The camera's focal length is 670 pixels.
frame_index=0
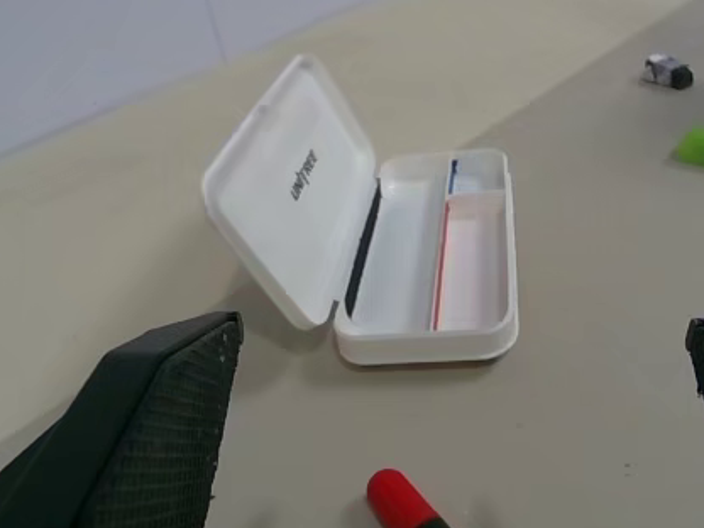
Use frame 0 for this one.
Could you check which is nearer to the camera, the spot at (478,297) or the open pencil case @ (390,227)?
the spot at (478,297)
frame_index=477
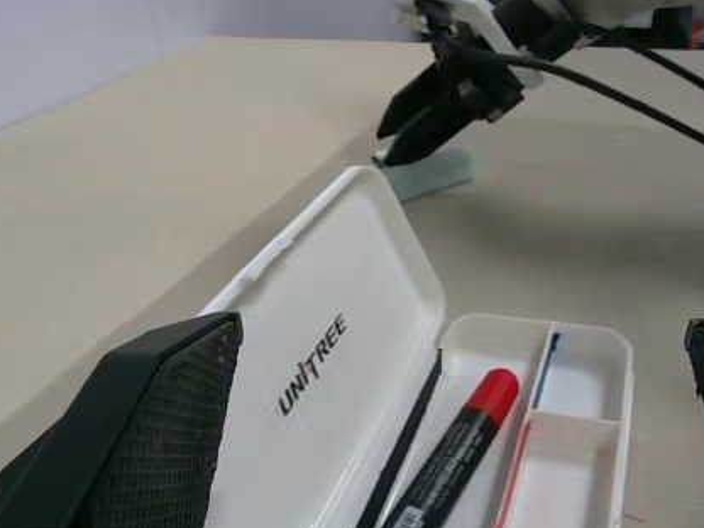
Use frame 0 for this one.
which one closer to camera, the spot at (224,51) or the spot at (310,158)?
the spot at (310,158)
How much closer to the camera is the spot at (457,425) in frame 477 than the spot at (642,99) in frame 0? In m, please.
0.227 m
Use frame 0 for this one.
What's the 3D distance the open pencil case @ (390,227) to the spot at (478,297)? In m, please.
0.084 m
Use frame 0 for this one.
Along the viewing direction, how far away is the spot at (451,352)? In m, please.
0.267 m
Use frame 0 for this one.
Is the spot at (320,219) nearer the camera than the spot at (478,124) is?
yes
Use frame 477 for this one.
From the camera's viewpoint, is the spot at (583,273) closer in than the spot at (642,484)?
no
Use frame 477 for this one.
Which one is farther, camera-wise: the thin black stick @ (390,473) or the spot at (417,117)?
the spot at (417,117)
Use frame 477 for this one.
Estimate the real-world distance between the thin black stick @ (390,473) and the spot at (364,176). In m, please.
0.123 m
